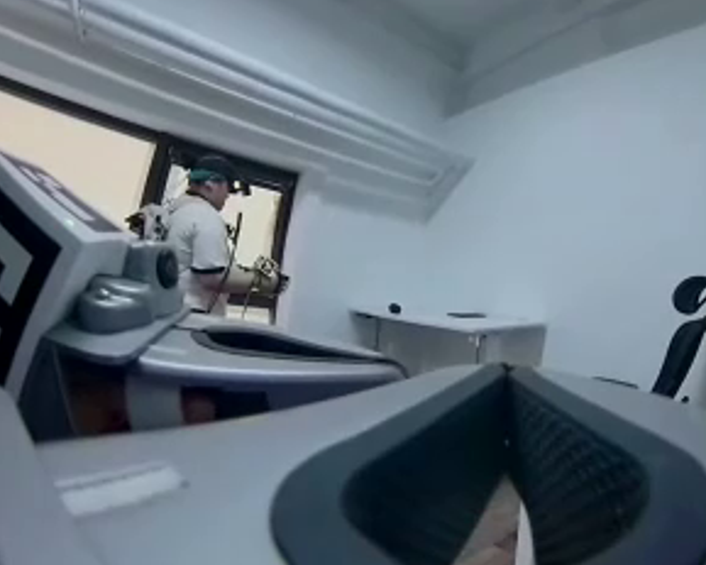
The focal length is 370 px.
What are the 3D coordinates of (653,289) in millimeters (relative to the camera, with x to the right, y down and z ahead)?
(1355, 112, 1343)

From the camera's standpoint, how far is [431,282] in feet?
9.35

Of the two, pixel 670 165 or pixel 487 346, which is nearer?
pixel 670 165

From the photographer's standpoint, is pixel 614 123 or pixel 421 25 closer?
pixel 614 123

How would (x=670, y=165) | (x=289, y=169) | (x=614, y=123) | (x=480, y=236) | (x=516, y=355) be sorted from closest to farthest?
1. (x=670, y=165)
2. (x=614, y=123)
3. (x=516, y=355)
4. (x=480, y=236)
5. (x=289, y=169)

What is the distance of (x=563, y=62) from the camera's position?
6.025ft

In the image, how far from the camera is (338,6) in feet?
7.78

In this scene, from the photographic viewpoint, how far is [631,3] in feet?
4.45

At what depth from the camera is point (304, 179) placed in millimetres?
2630

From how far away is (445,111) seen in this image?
9.396ft

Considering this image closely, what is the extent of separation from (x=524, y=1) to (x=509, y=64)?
56.6 centimetres

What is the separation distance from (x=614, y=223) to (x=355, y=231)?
1.77 m

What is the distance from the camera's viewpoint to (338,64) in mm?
2440

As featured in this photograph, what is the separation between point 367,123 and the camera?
2.19 meters

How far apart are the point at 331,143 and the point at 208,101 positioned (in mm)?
832

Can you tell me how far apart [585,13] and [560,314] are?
6.751ft

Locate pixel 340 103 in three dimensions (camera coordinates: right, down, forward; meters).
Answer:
(-0.124, -0.996, 2.025)

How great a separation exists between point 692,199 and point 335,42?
8.367 ft

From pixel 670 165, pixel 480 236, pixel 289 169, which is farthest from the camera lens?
pixel 289 169

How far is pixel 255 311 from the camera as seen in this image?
2708 mm

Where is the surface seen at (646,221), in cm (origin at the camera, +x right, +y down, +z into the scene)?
(137.5, -23.6, 136.1)

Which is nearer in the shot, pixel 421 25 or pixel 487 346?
pixel 487 346

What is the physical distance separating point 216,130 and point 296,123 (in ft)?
1.66
